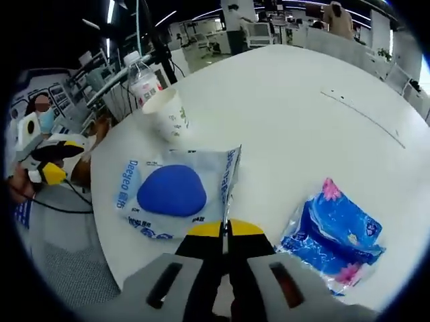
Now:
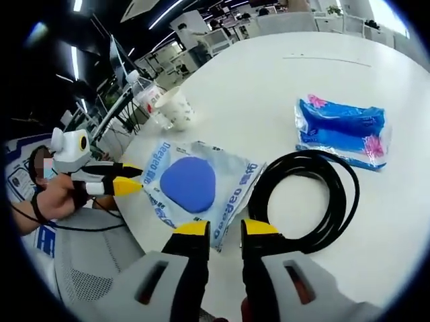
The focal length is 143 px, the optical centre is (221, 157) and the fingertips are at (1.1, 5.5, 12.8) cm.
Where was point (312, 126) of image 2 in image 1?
[304, 228]
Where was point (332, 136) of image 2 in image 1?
[316, 250]
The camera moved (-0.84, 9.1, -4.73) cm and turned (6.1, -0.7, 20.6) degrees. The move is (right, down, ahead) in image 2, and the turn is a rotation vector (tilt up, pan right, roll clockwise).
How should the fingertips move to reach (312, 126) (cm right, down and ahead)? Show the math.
Same point in image 1: (304, 228)
Lens distortion: too large to triangulate
Depth by eye ≈ 15.1 cm
Right of the camera ≈ 11.5 cm
Down from the camera ≈ -3.9 cm
From the fingertips = (right, down, depth) − fingertips = (11.5, -3.9, 15.1) − (1.1, 5.5, 12.8) = (10.4, -9.4, 2.3) cm
Would closing now pinch that exact spot? no
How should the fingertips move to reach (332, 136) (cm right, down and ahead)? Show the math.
Same point in image 1: (316, 250)
Lens distortion: too large to triangulate
Depth by eye ≈ 13.4 cm
Right of the camera ≈ 13.6 cm
Down from the camera ≈ -2.5 cm
From the fingertips = (right, down, depth) − fingertips = (13.6, -2.5, 13.4) − (1.1, 5.5, 12.8) = (12.5, -8.0, 0.6) cm
Would closing now pinch that exact spot? no
